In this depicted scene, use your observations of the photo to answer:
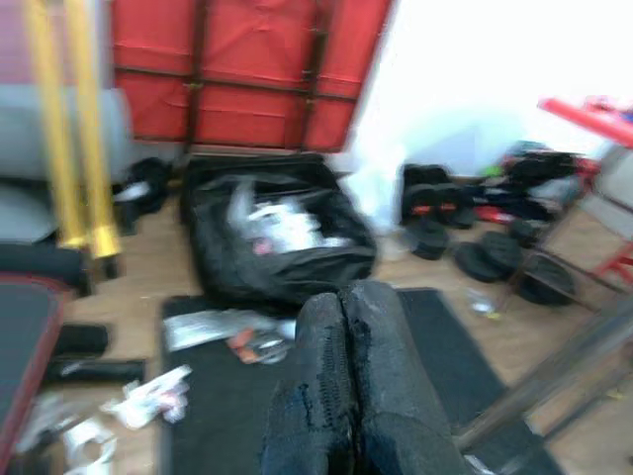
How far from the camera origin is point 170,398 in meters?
0.828

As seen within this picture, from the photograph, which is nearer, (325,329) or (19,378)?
(325,329)

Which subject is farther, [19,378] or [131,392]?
[131,392]

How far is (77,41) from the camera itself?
84.6cm

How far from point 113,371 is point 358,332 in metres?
0.920

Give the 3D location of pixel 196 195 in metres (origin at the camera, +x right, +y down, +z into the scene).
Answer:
(-0.312, -0.102, 1.017)

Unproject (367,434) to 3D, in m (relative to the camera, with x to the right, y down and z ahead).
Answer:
(0.007, 0.031, 0.062)

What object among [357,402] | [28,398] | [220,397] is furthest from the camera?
[220,397]

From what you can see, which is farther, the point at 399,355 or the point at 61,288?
the point at 61,288

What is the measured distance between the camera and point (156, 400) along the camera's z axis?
825 millimetres

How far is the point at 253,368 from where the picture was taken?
0.972 meters

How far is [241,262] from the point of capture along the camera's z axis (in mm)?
914

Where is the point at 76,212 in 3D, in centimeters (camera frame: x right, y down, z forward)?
(-62.3, -6.1, 103.0)

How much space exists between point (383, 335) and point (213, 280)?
90.2cm

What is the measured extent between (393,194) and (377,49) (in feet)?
1.670

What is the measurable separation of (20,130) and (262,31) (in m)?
0.685

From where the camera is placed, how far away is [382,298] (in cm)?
8.4

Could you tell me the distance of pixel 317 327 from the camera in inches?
3.18

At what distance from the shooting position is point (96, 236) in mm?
1099

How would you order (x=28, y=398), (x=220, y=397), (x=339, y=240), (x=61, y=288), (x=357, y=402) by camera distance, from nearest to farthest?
1. (x=357, y=402)
2. (x=28, y=398)
3. (x=61, y=288)
4. (x=220, y=397)
5. (x=339, y=240)

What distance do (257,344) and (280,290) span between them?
6.53 inches

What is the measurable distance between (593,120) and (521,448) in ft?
2.651

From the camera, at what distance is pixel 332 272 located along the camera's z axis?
42.59 inches
